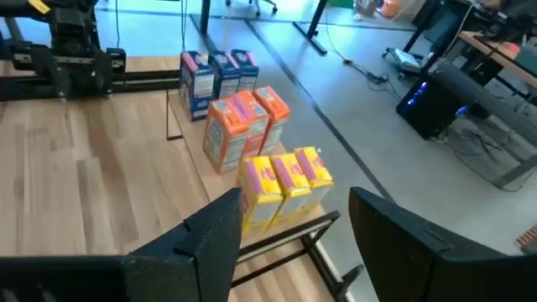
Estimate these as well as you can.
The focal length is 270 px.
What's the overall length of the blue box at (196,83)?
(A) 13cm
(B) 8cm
(A) 13cm
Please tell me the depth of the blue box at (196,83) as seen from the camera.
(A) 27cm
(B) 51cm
(B) 51cm
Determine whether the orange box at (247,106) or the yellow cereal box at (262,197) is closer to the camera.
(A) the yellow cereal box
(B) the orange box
(A) the yellow cereal box
